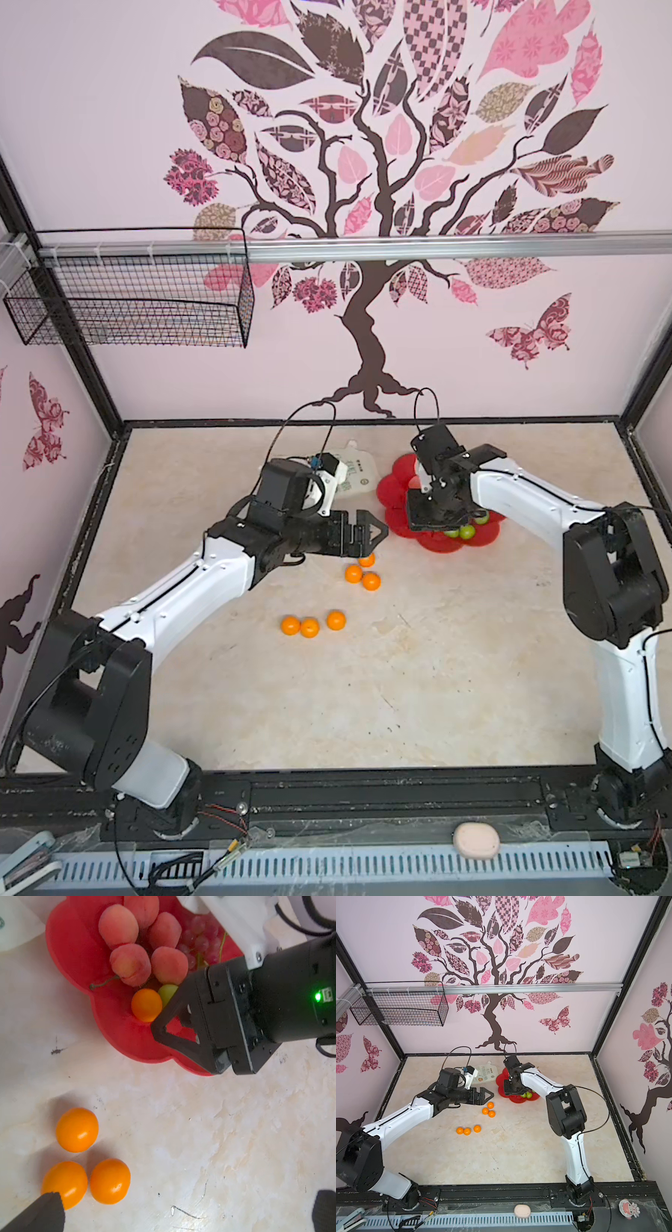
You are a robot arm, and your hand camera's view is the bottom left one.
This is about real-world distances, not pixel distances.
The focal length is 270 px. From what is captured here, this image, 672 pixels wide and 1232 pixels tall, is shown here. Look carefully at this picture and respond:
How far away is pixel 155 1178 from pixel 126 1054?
4.75 inches

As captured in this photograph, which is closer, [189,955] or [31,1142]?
[31,1142]

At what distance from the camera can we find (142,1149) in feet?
0.87

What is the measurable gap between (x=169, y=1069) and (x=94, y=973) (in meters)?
0.12

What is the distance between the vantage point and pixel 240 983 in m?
0.15

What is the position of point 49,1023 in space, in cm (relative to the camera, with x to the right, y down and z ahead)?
(-10.8, -3.5, 25.1)

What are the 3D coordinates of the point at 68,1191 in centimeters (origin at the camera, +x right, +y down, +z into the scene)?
(-7.2, 8.7, 20.1)

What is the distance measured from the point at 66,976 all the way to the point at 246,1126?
10.24 inches

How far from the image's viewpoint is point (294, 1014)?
0.15m

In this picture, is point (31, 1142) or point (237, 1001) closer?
point (237, 1001)

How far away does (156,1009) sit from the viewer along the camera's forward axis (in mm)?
281

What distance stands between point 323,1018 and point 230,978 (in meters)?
0.06

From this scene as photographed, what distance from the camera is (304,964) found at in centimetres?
14.3

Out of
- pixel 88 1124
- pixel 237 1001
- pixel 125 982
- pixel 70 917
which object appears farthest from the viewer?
pixel 125 982

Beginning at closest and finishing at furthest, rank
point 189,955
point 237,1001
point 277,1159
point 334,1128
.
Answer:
point 237,1001, point 189,955, point 277,1159, point 334,1128

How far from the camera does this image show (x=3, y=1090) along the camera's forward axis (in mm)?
222

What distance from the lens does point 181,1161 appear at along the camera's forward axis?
0.28 meters

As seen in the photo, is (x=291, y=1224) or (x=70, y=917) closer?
(x=70, y=917)

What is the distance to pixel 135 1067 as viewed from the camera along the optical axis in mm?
282

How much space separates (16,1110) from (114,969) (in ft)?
0.49

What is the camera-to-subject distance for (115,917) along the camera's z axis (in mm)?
270

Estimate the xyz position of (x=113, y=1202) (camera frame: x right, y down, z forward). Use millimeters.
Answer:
(-43, 104, 220)

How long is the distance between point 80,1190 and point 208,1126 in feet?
0.50
